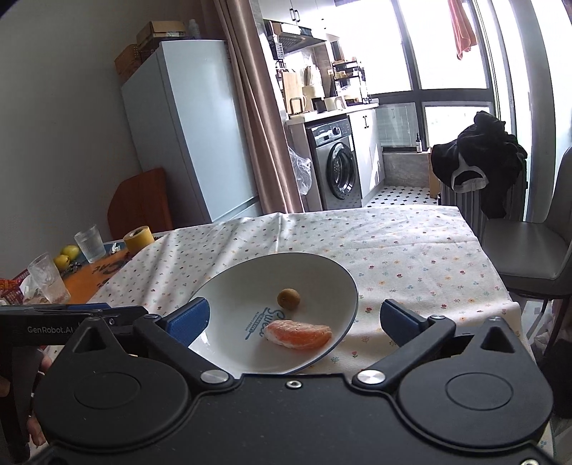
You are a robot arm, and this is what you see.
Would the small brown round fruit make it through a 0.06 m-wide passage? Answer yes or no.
Yes
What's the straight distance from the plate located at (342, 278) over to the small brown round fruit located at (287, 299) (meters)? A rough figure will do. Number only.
0.07
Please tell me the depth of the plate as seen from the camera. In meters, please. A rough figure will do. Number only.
0.30
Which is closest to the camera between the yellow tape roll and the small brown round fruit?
small brown round fruit
